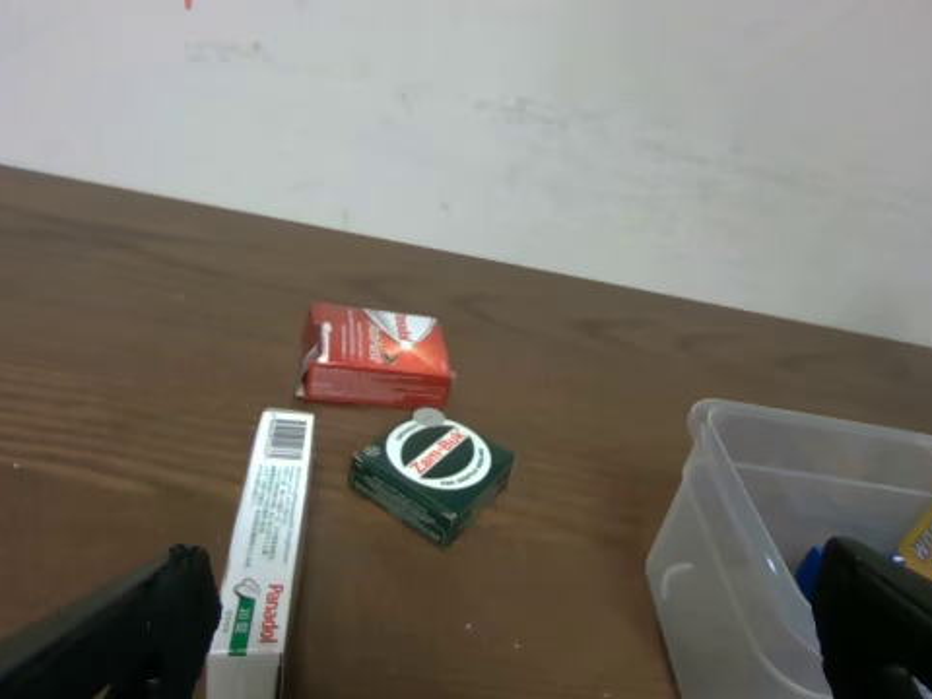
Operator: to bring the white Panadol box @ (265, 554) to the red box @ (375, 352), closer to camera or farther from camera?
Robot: farther
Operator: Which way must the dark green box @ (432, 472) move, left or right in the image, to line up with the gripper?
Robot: right
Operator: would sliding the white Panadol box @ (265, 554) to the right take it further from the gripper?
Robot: no
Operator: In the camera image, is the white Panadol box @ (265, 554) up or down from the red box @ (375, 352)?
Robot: down
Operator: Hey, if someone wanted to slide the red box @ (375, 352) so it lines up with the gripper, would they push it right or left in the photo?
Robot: right
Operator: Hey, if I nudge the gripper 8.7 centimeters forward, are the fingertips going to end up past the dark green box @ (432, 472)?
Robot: no
